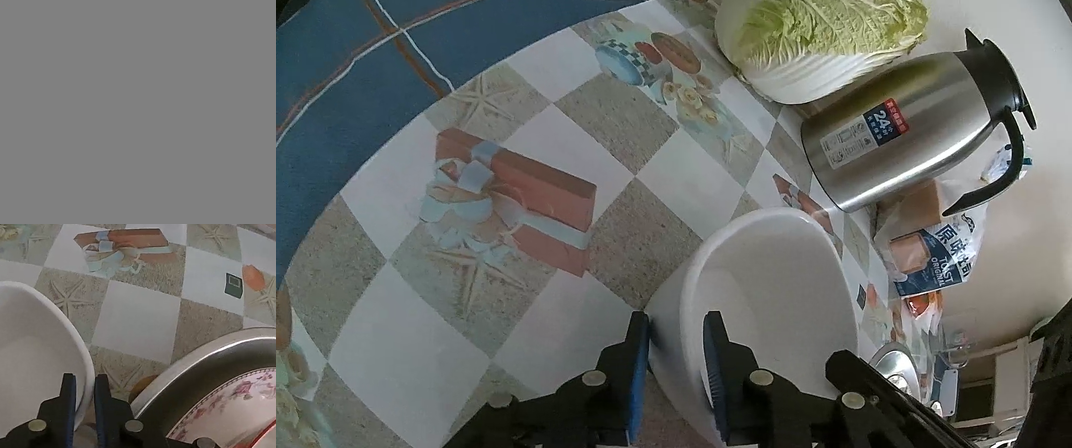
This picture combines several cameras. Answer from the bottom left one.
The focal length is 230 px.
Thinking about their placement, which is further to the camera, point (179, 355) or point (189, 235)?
point (189, 235)

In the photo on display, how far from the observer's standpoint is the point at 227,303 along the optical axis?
21.4 centimetres

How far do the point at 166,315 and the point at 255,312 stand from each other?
0.10m

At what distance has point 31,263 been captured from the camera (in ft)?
0.67

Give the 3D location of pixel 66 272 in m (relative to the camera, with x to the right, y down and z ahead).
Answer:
(-0.066, -0.060, 0.204)

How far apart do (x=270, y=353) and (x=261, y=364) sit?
0.46 inches

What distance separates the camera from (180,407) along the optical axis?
12.8 centimetres

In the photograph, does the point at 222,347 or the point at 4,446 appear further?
the point at 222,347

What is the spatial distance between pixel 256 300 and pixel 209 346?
12.2cm

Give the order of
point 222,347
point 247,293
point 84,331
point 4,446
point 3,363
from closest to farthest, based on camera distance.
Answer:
1. point 4,446
2. point 222,347
3. point 3,363
4. point 84,331
5. point 247,293

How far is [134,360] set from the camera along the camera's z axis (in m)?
0.19

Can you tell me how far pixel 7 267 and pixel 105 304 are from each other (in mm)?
108

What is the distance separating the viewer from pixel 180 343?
7.73 inches

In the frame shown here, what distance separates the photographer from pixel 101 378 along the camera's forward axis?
116mm

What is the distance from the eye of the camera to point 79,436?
16.4 cm

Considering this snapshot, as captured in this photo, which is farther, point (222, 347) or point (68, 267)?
point (68, 267)

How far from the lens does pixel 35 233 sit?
0.707 ft

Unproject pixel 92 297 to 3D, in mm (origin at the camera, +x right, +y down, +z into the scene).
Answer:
(-39, -33, 199)

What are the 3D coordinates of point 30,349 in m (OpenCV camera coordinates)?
(-0.081, 0.011, 0.163)

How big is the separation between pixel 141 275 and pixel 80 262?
0.06 metres

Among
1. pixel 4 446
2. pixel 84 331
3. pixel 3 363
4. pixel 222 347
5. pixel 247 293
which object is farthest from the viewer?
pixel 247 293

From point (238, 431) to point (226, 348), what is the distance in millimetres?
61

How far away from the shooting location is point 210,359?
0.14 meters
